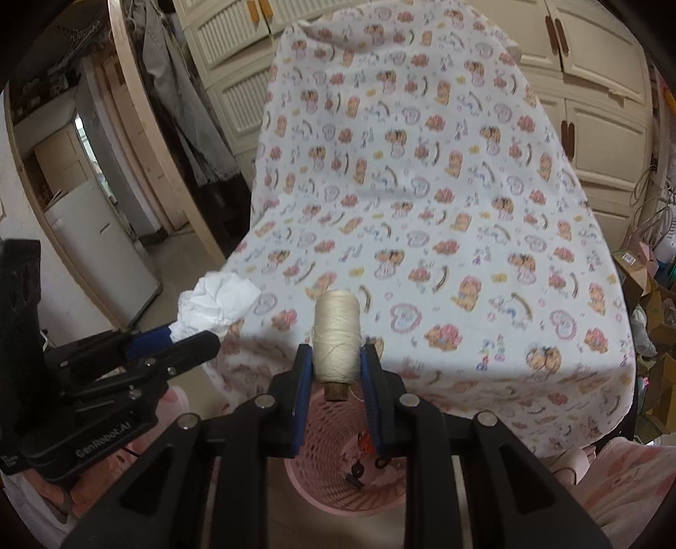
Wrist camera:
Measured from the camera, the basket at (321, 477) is 39.3 cm away.
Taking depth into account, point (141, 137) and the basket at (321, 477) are 245.9 cm apart.
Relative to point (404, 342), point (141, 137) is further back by 118.8 cm.
